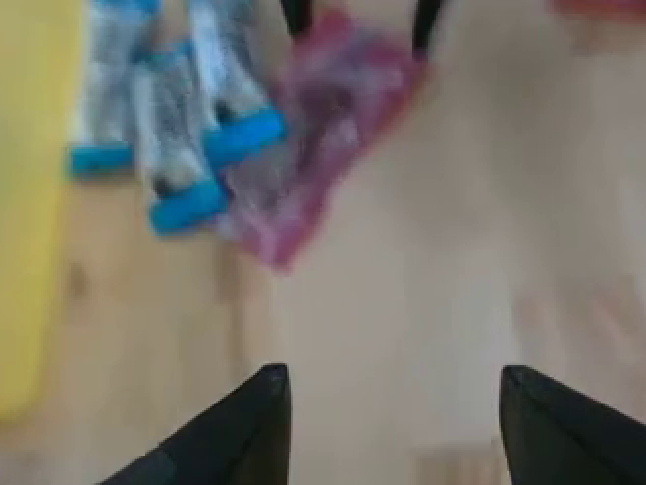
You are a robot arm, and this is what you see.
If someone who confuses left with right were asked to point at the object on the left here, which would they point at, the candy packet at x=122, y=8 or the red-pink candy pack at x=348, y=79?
The red-pink candy pack.
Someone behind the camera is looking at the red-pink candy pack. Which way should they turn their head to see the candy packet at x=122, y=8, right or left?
Left.
